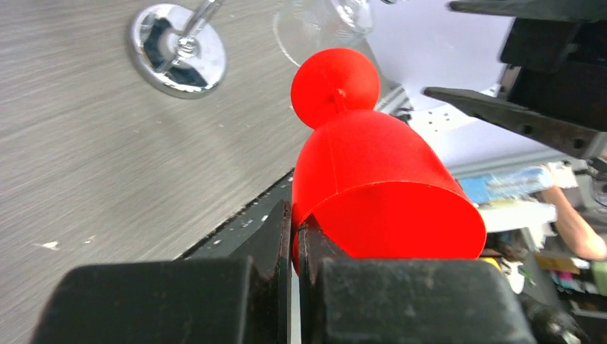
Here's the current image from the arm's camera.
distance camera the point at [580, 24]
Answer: 0.215 meters from the camera.
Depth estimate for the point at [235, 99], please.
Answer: Around 0.529 meters.
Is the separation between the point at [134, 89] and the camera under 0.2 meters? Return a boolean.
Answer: false
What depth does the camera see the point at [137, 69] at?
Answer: I'd estimate 0.433 meters.
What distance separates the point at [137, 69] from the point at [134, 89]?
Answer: It comes to 0.030 meters.
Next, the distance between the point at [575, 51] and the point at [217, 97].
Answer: It's about 0.444 meters.
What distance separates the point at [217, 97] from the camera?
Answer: About 0.507 meters from the camera.
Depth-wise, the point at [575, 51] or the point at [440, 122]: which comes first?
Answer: I'd say the point at [575, 51].
